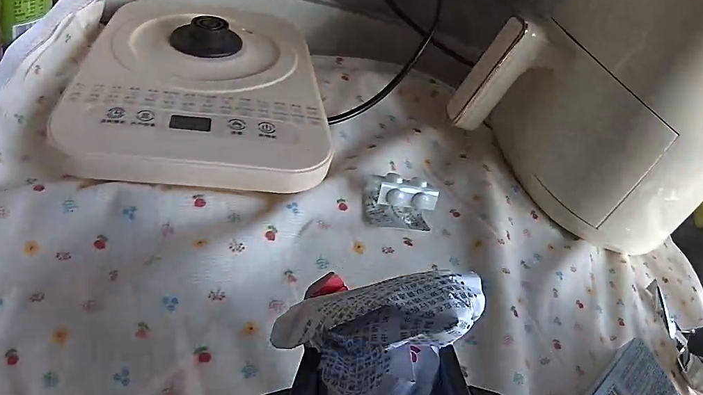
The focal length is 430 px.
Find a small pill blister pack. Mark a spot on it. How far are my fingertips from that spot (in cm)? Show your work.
Where the fingertips would meet: pixel (375, 363), depth ≈ 13.1 cm
Small pill blister pack: pixel (401, 203), depth ≈ 25.8 cm
Forward = object depth - fingertip depth = 25.8 - 13.1 = 12.7 cm
Right of the fingertips ≈ 1.6 cm
Down from the fingertips ≈ -6.4 cm
Total distance = sqrt(forward^2 + right^2 + down^2) = sqrt(12.7^2 + 1.6^2 + (-6.4)^2) = 14.3 cm
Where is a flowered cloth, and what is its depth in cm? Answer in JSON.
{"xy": [99, 293], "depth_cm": 16.0}
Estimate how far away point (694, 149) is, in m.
0.26
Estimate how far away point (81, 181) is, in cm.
18.1
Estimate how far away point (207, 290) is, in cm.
18.5
